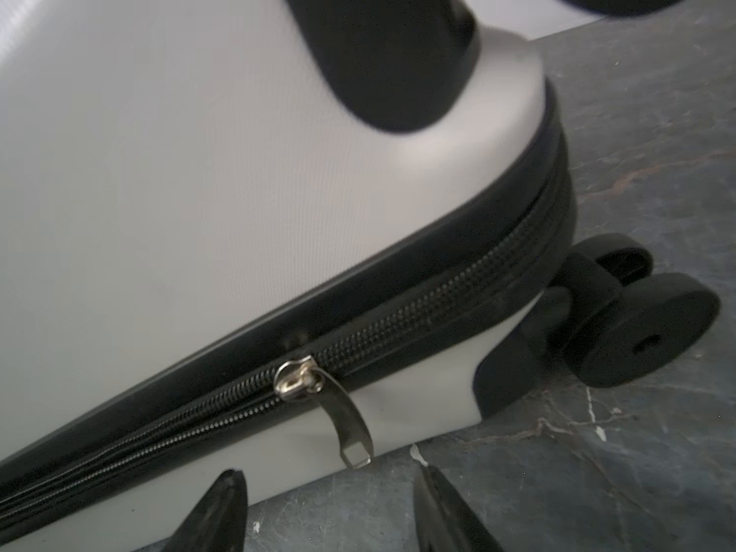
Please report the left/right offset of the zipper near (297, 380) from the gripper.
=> 1.0 centimeters to the left
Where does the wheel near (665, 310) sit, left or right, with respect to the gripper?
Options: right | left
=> right
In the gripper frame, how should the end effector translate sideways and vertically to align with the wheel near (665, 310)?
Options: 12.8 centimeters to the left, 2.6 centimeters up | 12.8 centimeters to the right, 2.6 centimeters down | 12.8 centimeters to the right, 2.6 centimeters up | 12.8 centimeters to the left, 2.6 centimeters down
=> 12.8 centimeters to the right, 2.6 centimeters up
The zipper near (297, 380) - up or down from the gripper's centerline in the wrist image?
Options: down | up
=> up
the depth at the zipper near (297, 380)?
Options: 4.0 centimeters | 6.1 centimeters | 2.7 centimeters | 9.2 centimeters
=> 9.2 centimeters
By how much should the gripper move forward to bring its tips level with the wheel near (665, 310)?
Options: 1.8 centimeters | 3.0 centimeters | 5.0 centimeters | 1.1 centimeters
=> 5.0 centimeters
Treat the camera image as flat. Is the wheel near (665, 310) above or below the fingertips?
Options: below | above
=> above
